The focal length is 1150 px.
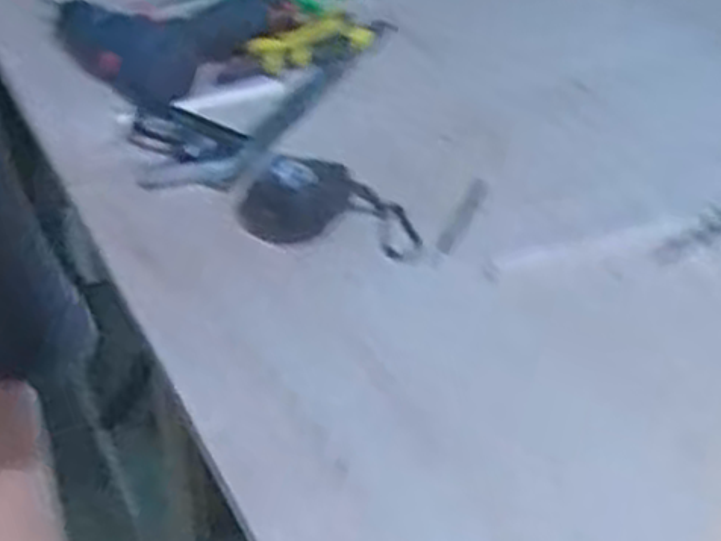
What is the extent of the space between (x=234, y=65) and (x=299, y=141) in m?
0.14

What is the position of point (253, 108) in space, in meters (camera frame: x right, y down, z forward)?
(-0.092, -0.139, 0.980)

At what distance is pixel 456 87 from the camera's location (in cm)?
100.4

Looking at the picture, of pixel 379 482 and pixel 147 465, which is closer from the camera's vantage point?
pixel 379 482

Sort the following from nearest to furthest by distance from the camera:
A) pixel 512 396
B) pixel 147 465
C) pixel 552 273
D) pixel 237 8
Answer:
pixel 512 396 < pixel 552 273 < pixel 237 8 < pixel 147 465

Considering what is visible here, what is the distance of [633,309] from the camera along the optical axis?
0.80 meters

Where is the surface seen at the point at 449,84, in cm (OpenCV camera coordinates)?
(7.8, -16.4, 100.9)

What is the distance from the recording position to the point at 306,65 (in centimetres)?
102.1

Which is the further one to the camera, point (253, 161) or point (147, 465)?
point (147, 465)

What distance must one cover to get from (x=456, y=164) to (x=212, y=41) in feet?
0.88

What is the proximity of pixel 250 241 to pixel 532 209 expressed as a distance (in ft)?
0.71

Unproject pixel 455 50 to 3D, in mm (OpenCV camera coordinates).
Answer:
(87, -201, 1050)

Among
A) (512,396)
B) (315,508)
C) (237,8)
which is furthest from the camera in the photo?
(237,8)

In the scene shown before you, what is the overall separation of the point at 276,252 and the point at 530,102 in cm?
29.5

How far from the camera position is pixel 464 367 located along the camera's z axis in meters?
0.76

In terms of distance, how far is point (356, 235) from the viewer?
0.85m

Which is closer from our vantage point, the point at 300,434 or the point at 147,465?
the point at 300,434

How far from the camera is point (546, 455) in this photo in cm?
70.9

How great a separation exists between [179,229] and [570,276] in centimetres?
28.7

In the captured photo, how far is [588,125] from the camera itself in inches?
39.02

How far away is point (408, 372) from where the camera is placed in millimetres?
757

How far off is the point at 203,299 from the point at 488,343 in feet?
0.65

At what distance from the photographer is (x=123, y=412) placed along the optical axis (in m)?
1.15
